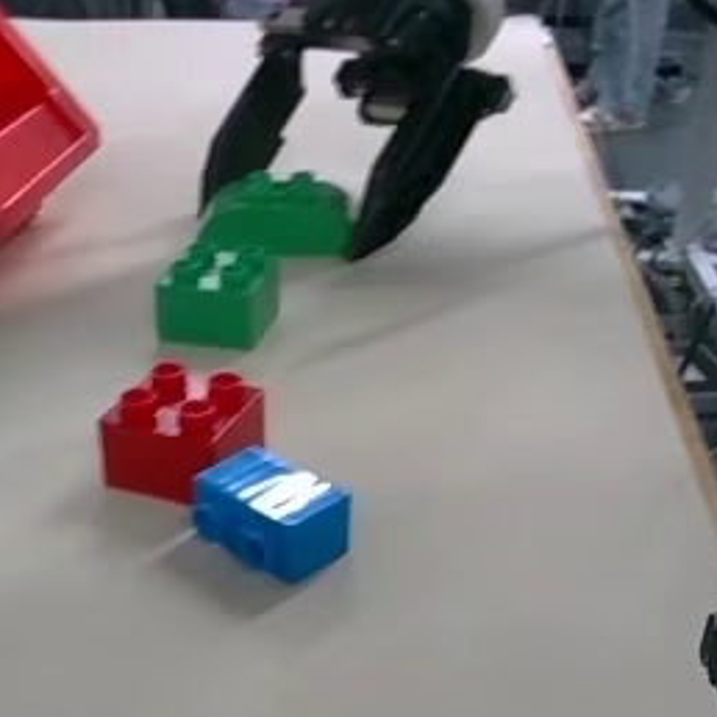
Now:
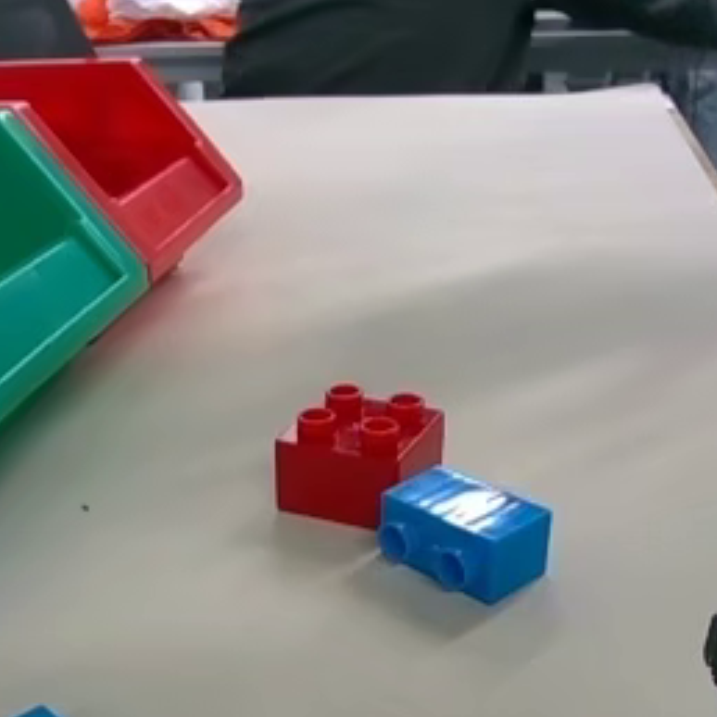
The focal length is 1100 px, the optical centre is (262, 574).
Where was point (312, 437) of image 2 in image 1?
[134, 418]
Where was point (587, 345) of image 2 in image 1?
[423, 310]
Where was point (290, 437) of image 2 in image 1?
[114, 417]
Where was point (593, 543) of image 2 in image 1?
[397, 520]
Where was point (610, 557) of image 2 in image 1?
[410, 535]
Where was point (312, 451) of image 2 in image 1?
[133, 432]
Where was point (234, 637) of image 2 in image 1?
[47, 621]
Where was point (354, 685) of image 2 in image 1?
[154, 668]
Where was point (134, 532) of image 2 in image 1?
out of view
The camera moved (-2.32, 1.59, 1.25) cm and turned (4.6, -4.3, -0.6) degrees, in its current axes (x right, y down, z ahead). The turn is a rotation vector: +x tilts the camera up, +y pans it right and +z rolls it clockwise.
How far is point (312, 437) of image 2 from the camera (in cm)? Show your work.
In image 1: (134, 418)
Lens distortion: small
With the camera's turn undone = (134, 418) rotated by (-4.6, 4.3, 0.6) degrees = (219, 507)
Shift in x = 219 - 312 = -93 px
Pixels from centre = 219 - 262 = -43 px
Depth = (focal length · move right - pixels from centre · move ahead) / shift = (1100 · (-2.32) - (-43) · 1.25) / (-93) = (-2552 - (-53.75)) / (-93) = -2498.25 / (-93) = 26.9 cm
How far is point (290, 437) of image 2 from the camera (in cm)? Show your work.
In image 1: (114, 417)
Lens distortion: small
With the camera's turn undone = (114, 417) rotated by (-4.6, 4.3, 0.6) degrees = (199, 506)
Shift in x = 199 - 290 = -91 px
Pixels from centre = 199 - 262 = -63 px
Depth = (focal length · move right - pixels from centre · move ahead) / shift = (1100 · (-2.32) - (-63) · 1.25) / (-91) = (-2552 - (-78.75)) / (-91) = -2473.25 / (-91) = 27.2 cm
